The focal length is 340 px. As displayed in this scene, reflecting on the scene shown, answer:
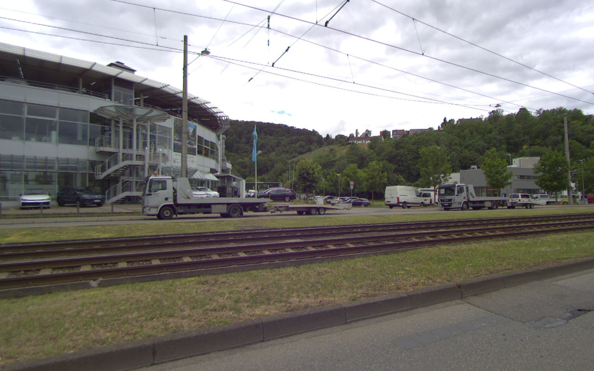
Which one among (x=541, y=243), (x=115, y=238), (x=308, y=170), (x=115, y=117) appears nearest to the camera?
(x=541, y=243)

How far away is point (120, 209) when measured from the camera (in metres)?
24.3

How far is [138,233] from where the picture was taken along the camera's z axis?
35.8ft

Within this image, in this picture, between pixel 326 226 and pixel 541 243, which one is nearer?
pixel 541 243

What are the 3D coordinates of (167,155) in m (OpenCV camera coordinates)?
(-13.01, -2.93, 34.00)

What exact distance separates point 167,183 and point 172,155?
67.6 ft

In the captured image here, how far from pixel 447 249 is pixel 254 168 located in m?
23.5

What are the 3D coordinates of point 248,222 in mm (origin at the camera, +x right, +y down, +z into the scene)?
(-2055, 1500, 14540)

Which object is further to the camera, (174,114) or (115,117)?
(174,114)

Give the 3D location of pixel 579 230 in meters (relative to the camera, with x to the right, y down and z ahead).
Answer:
(9.39, 1.43, 11.39)

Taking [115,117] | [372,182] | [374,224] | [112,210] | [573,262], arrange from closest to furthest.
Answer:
[573,262] → [374,224] → [112,210] → [115,117] → [372,182]

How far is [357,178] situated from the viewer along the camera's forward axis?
190ft

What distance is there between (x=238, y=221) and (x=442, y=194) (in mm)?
25553

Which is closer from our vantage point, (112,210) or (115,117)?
(112,210)

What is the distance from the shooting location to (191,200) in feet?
69.4

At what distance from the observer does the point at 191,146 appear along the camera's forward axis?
1690 inches

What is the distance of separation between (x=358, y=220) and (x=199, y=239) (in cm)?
807

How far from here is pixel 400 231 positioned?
11.2 metres

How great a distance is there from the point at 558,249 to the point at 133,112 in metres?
33.3

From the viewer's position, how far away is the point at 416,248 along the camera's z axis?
8007 millimetres

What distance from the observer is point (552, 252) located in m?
7.00

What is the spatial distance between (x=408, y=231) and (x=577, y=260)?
5.01m

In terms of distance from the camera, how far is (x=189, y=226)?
12.6 meters
